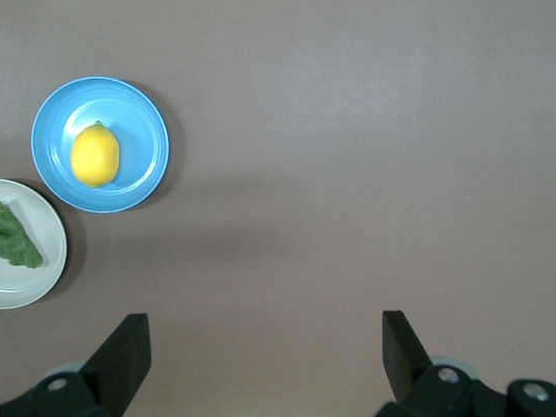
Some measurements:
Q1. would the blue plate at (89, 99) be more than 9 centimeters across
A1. Yes

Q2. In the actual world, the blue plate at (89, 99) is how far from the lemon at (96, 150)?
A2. 9.4 centimeters

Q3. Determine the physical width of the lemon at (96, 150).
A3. 6.9 centimeters

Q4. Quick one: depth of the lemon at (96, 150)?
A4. 53.7 centimeters

